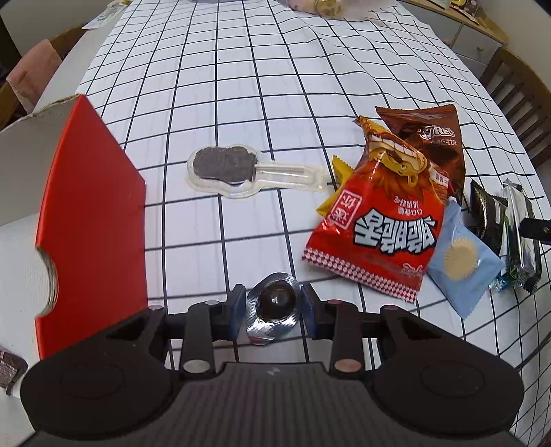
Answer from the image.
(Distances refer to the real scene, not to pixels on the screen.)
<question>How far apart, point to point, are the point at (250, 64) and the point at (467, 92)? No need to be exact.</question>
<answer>They're about 344 mm apart.</answer>
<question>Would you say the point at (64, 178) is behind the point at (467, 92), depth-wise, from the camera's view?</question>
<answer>No.</answer>
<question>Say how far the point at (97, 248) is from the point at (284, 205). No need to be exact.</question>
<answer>It's about 137 mm.</answer>
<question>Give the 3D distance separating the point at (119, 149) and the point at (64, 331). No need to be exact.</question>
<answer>Roughly 126 mm in a straight line.</answer>
